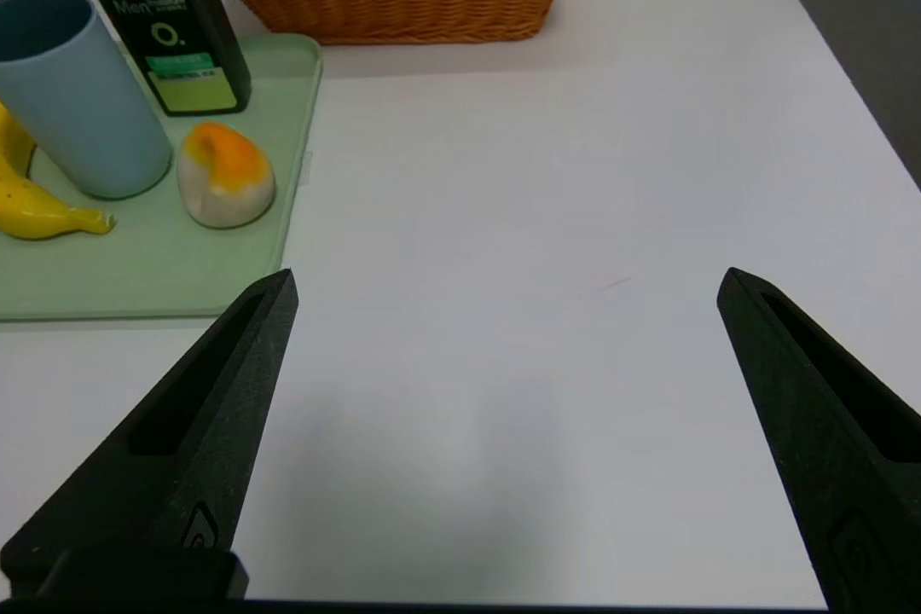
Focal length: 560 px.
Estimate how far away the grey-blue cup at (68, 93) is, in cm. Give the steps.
True size ≈ 6.9 cm
Endpoints: (27, 131), (119, 49)
Apparent size = √((119 - 27)² + (131 - 49)²) = 123 px
Distance = focal length × true size / apparent size = 560 × 6.9 / 123 = 31.4 cm
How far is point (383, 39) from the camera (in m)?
0.454
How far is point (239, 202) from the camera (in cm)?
32.7
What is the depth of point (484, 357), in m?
0.295
